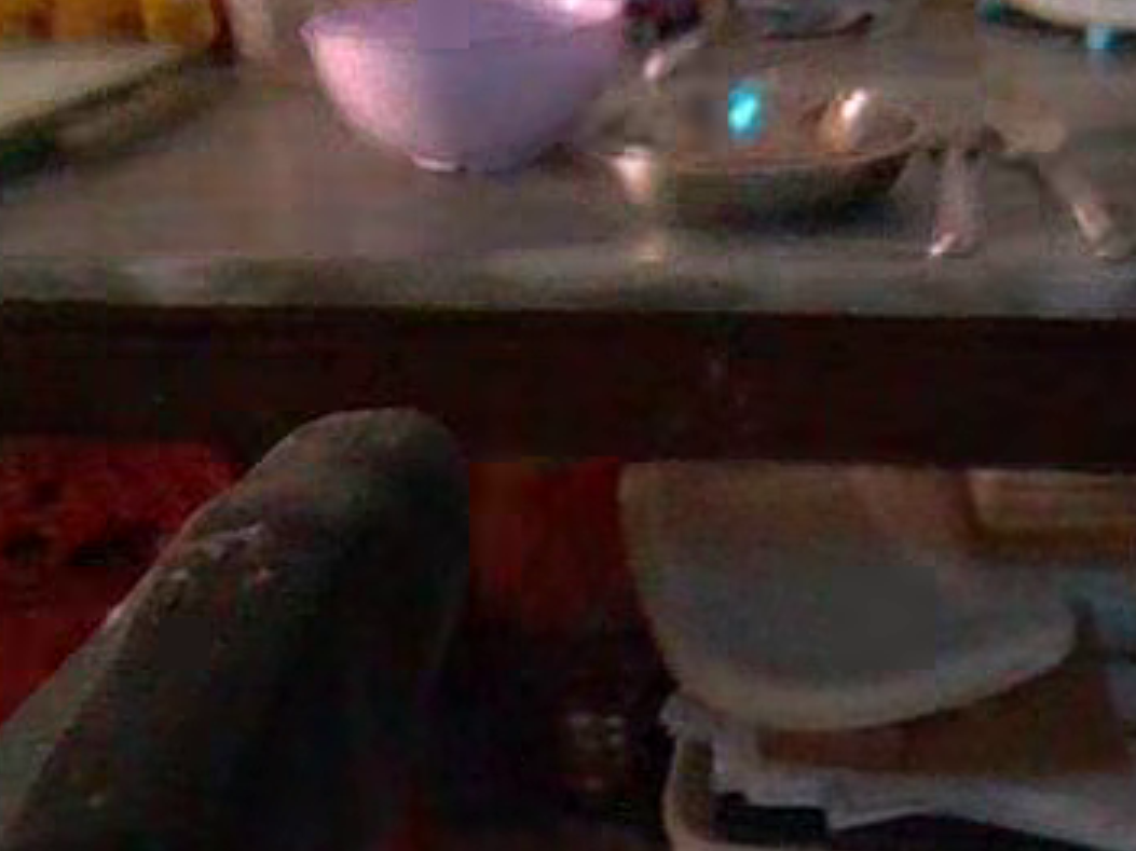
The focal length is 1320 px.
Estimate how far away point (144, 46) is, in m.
0.81
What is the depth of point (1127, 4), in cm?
78.8
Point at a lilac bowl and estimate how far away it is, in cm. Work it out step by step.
Position in the image: (464, 79)
Edge pixels: (329, 92), (619, 68)
Apparent span = √((619 − 329)² + (92 − 68)²) = 291 px
Physical span ≈ 12.9 cm
Distance from the camera = focal length × physical span / apparent span = 1320 × 12.9 / 291 = 58.5 cm
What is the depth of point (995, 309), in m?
0.46
